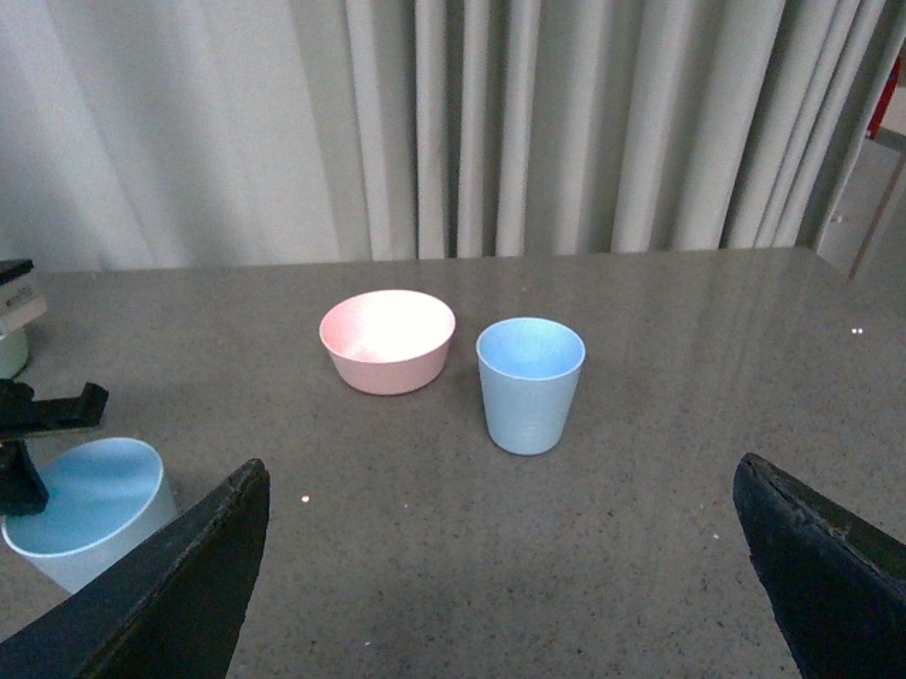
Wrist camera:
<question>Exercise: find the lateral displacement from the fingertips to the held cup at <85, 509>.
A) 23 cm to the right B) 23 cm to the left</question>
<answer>B</answer>
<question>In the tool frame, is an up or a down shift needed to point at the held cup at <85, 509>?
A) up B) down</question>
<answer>B</answer>
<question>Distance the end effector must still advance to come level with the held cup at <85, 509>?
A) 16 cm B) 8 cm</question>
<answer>A</answer>
